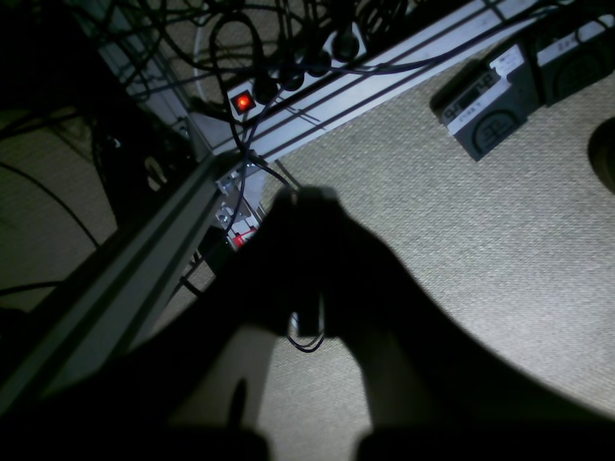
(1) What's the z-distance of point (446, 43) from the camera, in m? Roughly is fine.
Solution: Roughly 0.39 meters.
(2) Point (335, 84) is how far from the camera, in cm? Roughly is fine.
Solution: Roughly 41 centimeters.
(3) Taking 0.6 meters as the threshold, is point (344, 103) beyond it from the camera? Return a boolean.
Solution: False
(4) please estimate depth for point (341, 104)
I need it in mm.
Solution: Roughly 424 millimeters.
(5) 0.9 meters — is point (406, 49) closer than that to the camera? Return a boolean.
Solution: True
